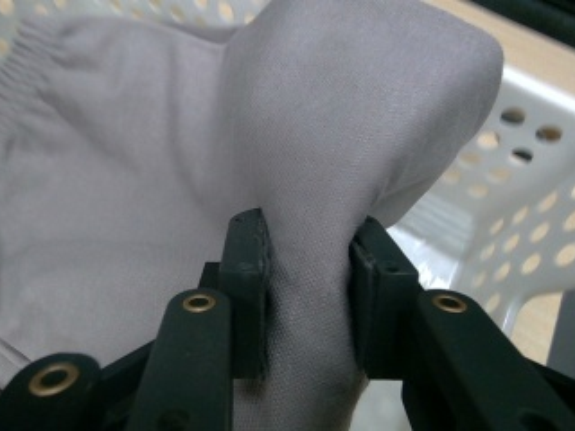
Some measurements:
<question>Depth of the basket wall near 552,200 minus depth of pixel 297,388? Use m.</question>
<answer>0.081 m.</answer>
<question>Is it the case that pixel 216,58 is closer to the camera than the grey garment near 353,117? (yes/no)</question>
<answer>No.</answer>
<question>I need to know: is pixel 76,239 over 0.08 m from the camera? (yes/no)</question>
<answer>Yes.</answer>
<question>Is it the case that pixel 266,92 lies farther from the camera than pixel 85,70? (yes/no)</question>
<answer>No.</answer>
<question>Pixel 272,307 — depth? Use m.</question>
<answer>0.083 m.</answer>
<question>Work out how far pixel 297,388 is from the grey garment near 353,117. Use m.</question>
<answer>0.059 m.</answer>
